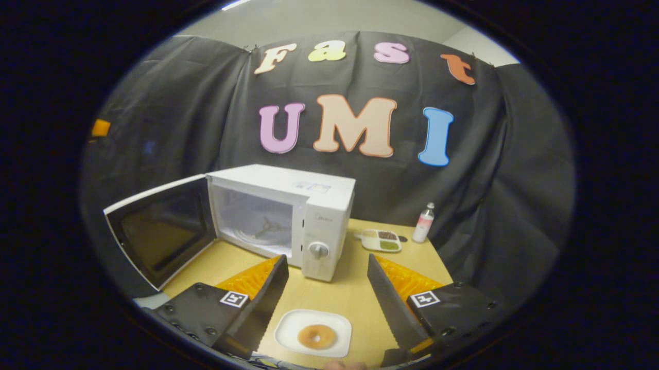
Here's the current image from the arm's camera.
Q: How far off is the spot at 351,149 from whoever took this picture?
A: By my estimate, the spot at 351,149 is 70.2 centimeters from the camera.
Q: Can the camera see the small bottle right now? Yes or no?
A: Yes.
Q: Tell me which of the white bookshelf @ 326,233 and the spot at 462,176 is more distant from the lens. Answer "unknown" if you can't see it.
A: unknown
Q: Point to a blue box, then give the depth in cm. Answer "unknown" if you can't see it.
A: unknown
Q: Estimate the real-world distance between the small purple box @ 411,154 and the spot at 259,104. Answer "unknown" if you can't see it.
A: unknown
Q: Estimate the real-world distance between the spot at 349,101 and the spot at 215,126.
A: The spot at 349,101 and the spot at 215,126 sit about 80.9 centimeters from each other.
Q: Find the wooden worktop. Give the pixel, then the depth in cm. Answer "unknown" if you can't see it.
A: 355,298, 32.4 centimeters
